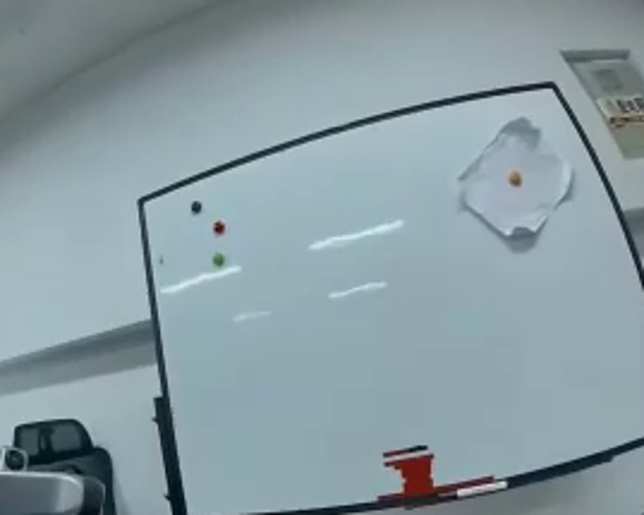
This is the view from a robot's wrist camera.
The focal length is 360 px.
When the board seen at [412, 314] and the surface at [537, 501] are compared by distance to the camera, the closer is the board seen at [412, 314].
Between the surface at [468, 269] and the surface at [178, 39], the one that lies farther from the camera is the surface at [178, 39].
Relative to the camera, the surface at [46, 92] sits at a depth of 182.9 cm.
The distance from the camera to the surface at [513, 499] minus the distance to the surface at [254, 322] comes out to 26.7 cm.
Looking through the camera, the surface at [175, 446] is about 75.1 cm away.
